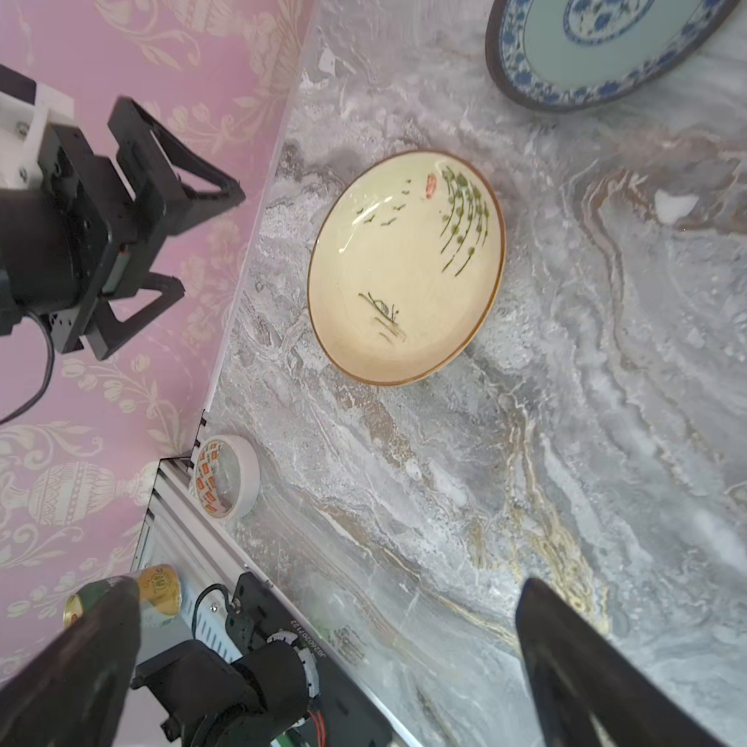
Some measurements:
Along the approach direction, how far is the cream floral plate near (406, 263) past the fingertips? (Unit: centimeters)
29.8

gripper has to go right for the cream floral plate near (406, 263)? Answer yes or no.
Yes

